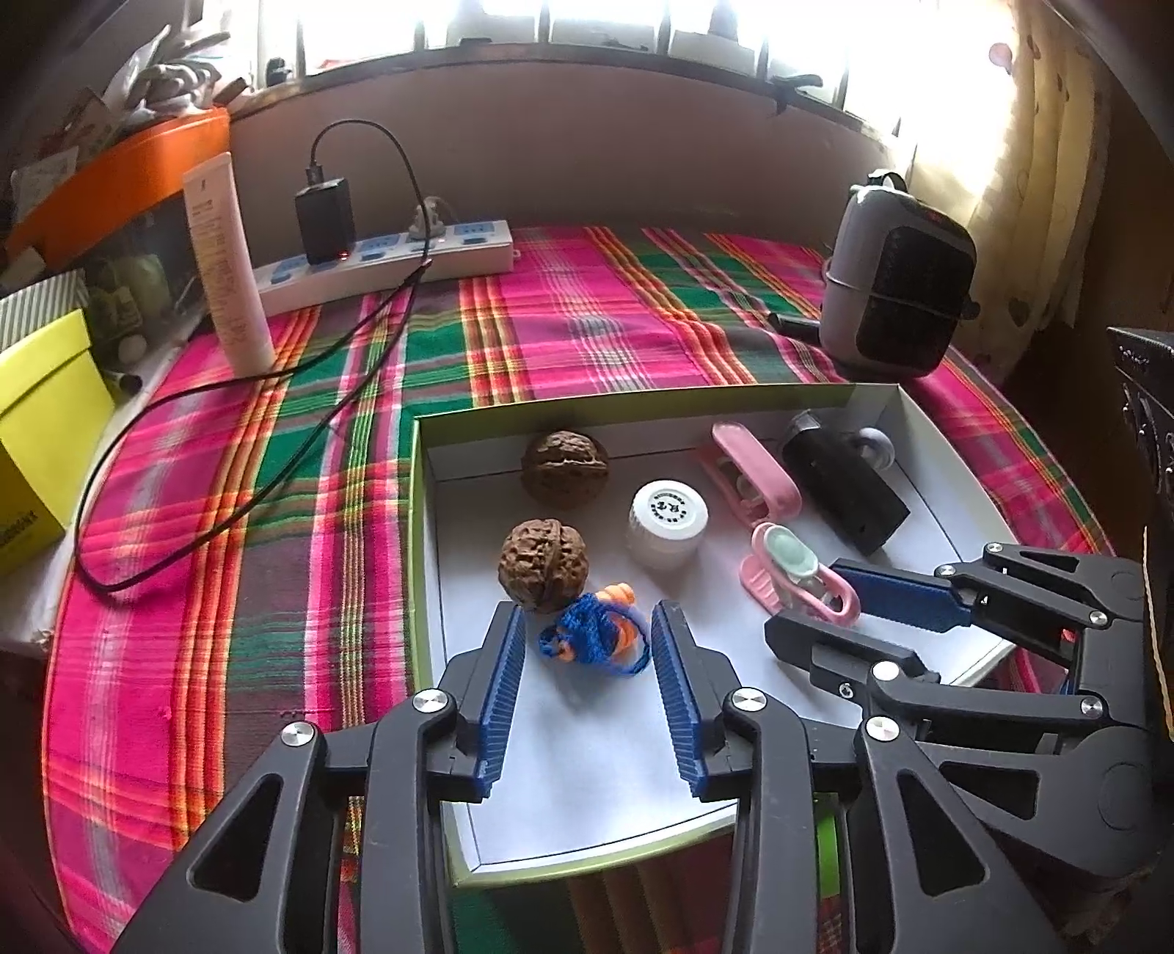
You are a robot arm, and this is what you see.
<question>To touch the white cap seen at (670, 514) and then the power strip, should the gripper travel to the right or left?</question>
<answer>left</answer>
<question>Which direction, left or right, would the power strip need to go to end up on the other side of the white cap seen at (670, 514) as seen by the camera?</question>
<answer>right</answer>
<question>In a nearest-first ordering of the white cap seen at (670, 514) and the power strip by distance from the camera, would placing the power strip first be correct or wrong?</question>
<answer>wrong</answer>
<question>If a fog effect that thickens with distance were added to this image, which of the white cap seen at (670, 514) or the power strip would look more washed out?</question>
<answer>the power strip</answer>
